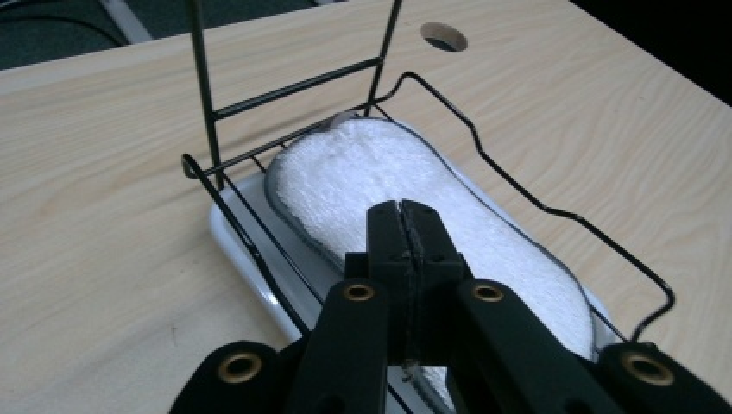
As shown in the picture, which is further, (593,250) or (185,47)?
(185,47)

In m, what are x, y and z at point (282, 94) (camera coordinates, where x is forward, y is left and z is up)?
(0.179, 0.040, 0.054)

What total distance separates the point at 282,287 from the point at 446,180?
0.319 feet

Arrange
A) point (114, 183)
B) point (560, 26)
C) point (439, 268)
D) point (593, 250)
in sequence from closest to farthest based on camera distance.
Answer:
point (439, 268), point (114, 183), point (593, 250), point (560, 26)

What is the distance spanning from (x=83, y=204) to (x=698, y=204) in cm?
44.1

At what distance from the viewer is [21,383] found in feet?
0.483

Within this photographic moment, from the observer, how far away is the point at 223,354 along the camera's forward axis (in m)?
0.058

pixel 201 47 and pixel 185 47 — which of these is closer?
pixel 201 47

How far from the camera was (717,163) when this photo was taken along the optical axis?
0.354m

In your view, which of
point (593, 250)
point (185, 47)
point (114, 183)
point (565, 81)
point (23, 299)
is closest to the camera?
point (23, 299)

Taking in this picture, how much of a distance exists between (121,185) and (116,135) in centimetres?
3.9

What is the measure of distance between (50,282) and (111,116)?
0.108m

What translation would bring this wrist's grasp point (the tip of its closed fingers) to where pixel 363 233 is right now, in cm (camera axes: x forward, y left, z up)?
(4.8, 1.1, -0.4)

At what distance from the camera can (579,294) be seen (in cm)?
16.8

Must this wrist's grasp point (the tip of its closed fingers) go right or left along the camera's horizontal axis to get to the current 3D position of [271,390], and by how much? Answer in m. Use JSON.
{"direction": "left", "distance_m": 0.023}

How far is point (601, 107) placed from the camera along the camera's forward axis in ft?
1.183

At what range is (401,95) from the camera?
0.994 ft

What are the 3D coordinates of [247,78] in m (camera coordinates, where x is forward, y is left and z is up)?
(0.275, 0.087, 0.095)

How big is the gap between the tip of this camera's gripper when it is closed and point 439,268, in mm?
35

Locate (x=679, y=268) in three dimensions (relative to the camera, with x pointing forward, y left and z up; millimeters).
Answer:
(264, -222, -43)

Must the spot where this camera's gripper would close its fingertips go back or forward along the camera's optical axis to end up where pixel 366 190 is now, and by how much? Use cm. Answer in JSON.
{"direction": "forward", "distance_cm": 5.9}

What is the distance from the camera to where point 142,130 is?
0.748 ft

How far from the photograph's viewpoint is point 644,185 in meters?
0.308

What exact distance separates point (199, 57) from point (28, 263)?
130 mm

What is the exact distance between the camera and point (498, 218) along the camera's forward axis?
0.607 ft

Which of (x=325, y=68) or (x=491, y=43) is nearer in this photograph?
(x=325, y=68)

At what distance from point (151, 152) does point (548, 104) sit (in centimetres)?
32.5
